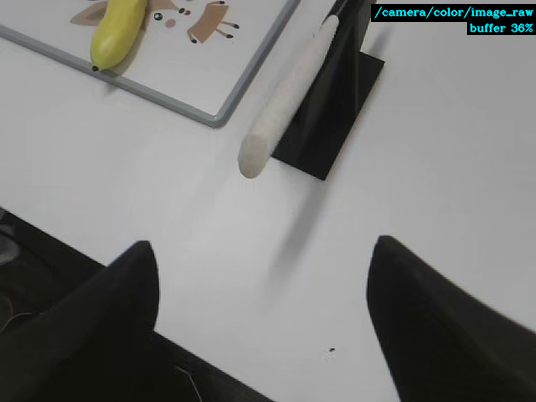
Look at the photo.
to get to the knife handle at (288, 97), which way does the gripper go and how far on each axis 17 millimeters to the right, 18 millimeters up, 151 millimeters forward
